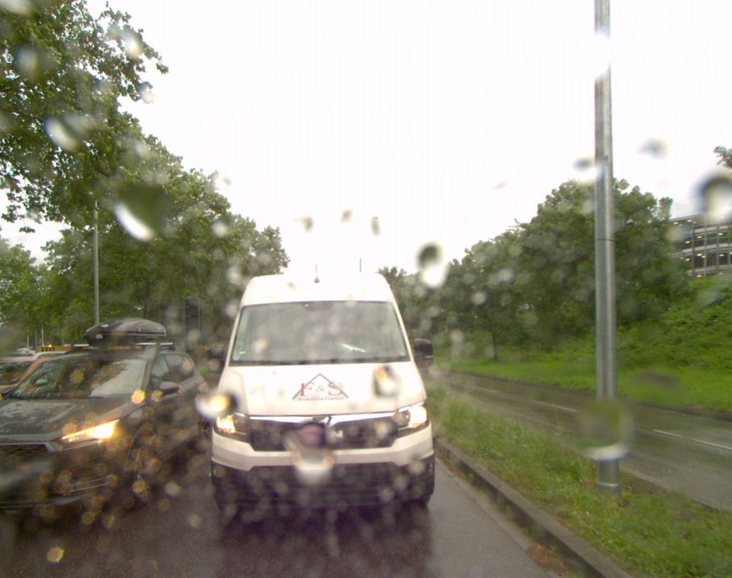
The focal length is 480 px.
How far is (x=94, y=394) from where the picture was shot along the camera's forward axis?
6.02m

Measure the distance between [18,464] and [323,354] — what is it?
11.3 feet

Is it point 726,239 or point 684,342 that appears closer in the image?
point 726,239

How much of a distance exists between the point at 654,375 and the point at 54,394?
22.0 metres

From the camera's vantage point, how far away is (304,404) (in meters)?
3.91

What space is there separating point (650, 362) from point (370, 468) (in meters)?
26.7

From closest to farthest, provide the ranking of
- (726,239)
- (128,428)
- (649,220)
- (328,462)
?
(328,462)
(128,428)
(726,239)
(649,220)

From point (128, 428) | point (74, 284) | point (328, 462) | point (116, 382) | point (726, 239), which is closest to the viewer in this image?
point (328, 462)

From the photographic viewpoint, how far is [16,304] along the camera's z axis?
3877 cm

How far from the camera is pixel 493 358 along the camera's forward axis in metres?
40.5

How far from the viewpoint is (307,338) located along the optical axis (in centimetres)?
592

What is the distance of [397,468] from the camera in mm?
3660

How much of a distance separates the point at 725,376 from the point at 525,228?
10.6 meters

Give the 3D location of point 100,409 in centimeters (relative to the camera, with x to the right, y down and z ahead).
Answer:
(-288, 129, 484)

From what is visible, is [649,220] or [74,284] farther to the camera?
[649,220]

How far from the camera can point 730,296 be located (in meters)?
29.7

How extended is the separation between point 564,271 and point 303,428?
23.1 metres

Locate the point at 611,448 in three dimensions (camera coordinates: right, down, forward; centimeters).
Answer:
(209, 141, 426)

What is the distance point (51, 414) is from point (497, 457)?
506cm

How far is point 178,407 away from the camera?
5.97m

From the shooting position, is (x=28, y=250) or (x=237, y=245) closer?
(x=237, y=245)

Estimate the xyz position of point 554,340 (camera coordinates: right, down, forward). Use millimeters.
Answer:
(16425, 4818, 44632)

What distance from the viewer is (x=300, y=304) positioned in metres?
5.37
